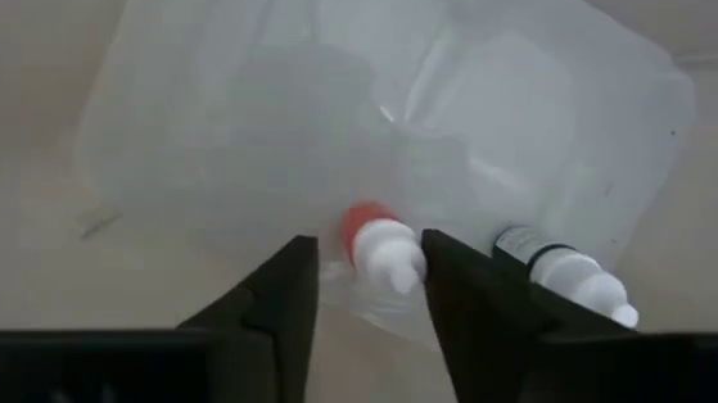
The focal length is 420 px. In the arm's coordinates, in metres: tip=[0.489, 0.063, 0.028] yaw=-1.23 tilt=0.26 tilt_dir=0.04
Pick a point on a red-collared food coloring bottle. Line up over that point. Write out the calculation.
Red-collared food coloring bottle: at (380, 247)
Spot straight below the gripper: (372, 244)
Error right in the image ≈ -0.001 m
Error up in the image ≈ 0.003 m
Image right, in the arm's axes = (cos(yaw), sin(yaw)) = (cos(-1.23), sin(-1.23)) = (0.334, -0.942)
Image up, in the arm's axes = (-sin(yaw), cos(yaw)) = (0.942, 0.334)
Move = error right × image right + error up × image up = -0.001 × (0.334, -0.942) + 0.003 × (0.942, 0.334) = (0.002, 0.002) m
Goal = tip + move = (0.489, 0.063) + (0.002, 0.002) = (0.491, 0.065) m
Length of the move = √(0.002² + 0.002²) = 0.003 m
Lined up to begin with (within 0.02 m)? 0.003 < 0.02, so yes
